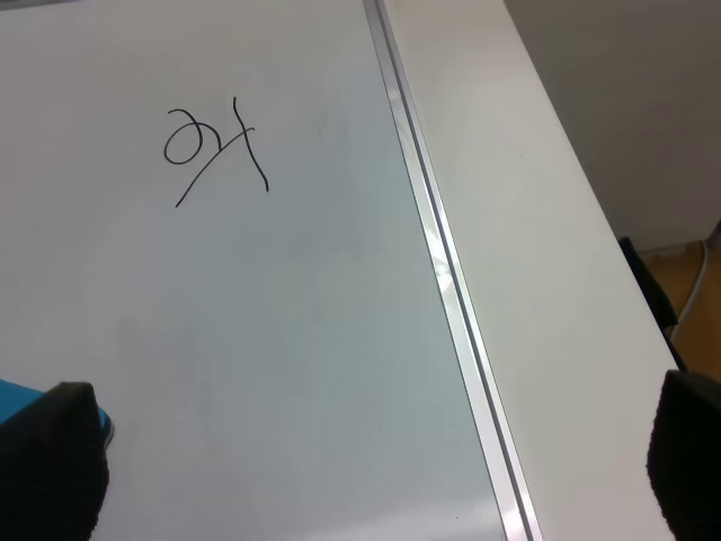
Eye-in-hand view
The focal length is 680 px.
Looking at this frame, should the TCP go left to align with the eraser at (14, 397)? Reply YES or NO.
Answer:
YES
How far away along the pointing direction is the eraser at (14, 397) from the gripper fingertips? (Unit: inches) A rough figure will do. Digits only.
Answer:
10
